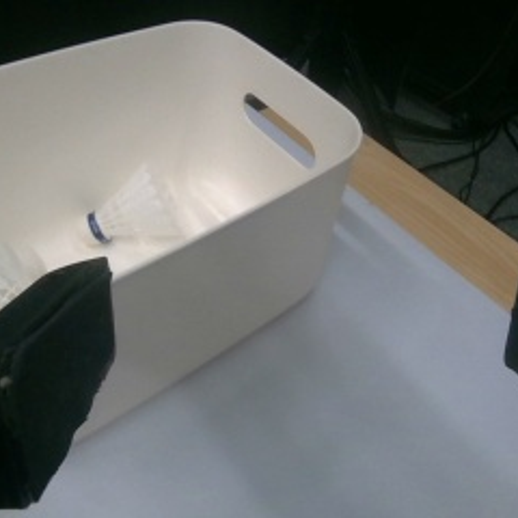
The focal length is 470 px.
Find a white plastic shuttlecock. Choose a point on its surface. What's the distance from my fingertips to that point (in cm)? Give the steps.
Where the fingertips would meet: at (299, 285), depth ≈ 11.2 cm
White plastic shuttlecock: at (134, 212), depth ≈ 40.9 cm
Ahead = object depth − fingertip depth = 40.9 − 11.2 = 29.7 cm
Right of the fingertips ≈ -12.0 cm
Down from the fingertips ≈ -4.6 cm
Straight-line distance = √(ahead² + right² + down²) = √(29.7² + (-12.0)² + (-4.6)²) = 32.4 cm
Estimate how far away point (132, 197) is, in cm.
40.5
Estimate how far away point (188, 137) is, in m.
0.400
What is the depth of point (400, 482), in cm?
28.6
